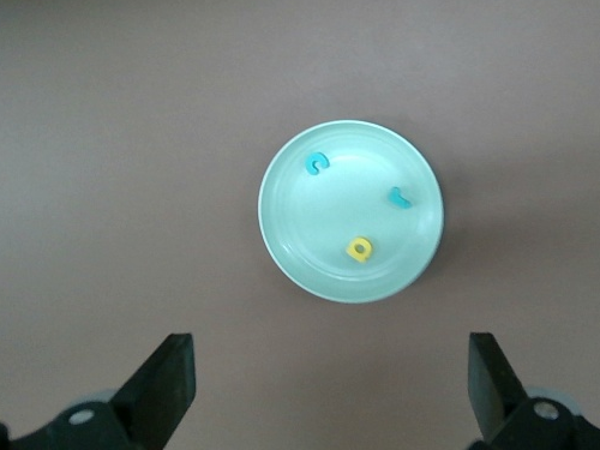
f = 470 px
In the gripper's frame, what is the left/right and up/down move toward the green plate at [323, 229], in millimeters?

left: 34 millimeters; down: 38 millimeters

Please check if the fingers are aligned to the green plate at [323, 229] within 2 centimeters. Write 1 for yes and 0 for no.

0

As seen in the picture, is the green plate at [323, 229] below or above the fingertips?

above

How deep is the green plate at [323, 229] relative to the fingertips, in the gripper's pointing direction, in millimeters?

approx. 350 millimeters

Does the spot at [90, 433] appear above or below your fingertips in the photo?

below

